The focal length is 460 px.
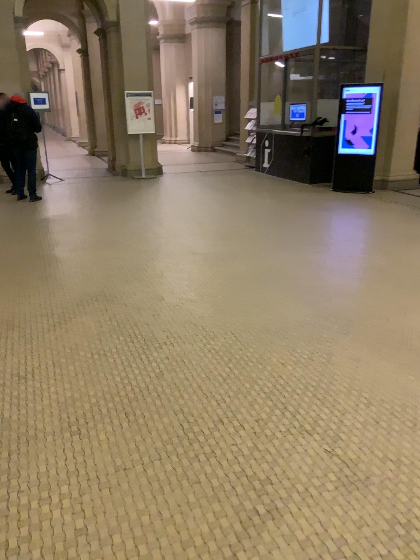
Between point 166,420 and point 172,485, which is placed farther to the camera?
point 166,420

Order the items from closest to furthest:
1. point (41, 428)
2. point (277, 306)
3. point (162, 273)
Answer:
1. point (41, 428)
2. point (277, 306)
3. point (162, 273)

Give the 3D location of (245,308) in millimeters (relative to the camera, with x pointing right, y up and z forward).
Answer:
(280, -270, 3621)

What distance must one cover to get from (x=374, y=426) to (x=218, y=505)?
89 centimetres

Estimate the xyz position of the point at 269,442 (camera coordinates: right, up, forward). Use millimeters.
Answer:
(280, -785, 2168)

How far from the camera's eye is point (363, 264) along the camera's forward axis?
4.57 m

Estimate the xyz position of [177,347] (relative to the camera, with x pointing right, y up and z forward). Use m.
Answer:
(-0.21, -0.48, 3.03)

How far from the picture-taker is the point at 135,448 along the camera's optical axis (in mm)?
2133

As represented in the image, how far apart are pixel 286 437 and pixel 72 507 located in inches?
38.9

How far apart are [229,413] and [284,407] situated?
0.29 meters

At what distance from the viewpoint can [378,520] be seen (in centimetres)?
175

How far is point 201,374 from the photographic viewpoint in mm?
2729

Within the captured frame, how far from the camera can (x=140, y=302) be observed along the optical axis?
3.75 metres

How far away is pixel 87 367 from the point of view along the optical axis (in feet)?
9.20

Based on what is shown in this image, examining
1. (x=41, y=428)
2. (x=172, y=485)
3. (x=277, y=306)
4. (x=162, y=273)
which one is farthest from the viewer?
(x=162, y=273)

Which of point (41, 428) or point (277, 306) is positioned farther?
point (277, 306)

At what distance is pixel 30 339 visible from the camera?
3164 millimetres

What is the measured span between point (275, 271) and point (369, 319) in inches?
47.6

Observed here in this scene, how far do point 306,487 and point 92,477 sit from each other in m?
0.90

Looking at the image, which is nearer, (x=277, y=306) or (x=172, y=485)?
(x=172, y=485)

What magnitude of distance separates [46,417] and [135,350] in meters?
0.78

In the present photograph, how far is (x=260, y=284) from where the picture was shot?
13.5ft

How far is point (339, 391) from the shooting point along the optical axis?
8.33 feet
